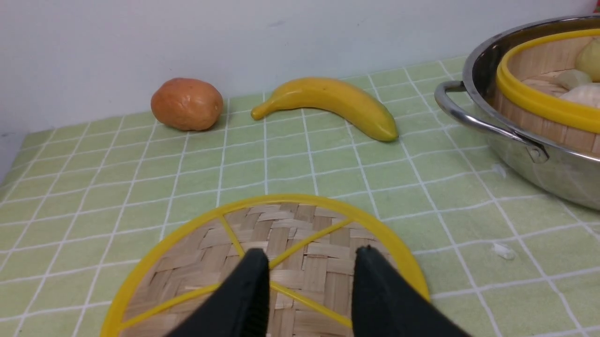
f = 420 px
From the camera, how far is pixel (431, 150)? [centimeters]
40.7 centimeters

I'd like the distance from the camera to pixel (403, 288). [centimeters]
9.2 centimeters

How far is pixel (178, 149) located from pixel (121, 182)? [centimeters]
7.1 centimeters

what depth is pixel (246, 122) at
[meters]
0.505 meters

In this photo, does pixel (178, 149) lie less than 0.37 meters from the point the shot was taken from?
no

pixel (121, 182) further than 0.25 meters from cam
yes

